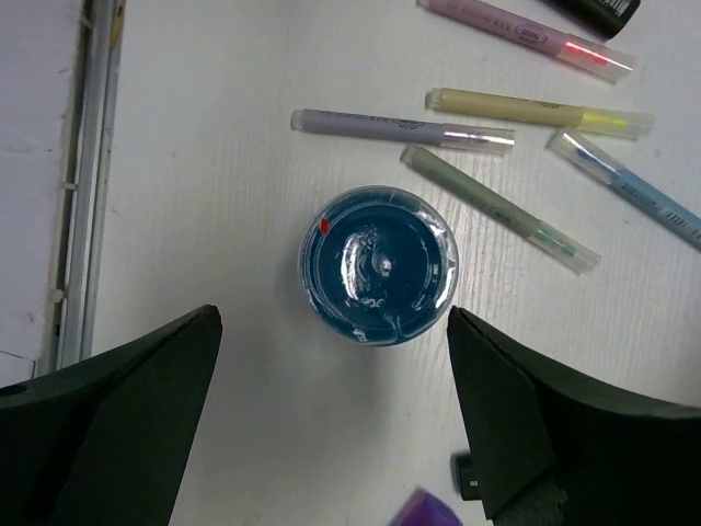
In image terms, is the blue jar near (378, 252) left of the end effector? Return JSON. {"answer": false}
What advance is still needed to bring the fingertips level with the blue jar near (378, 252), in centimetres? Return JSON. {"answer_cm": 3.0}
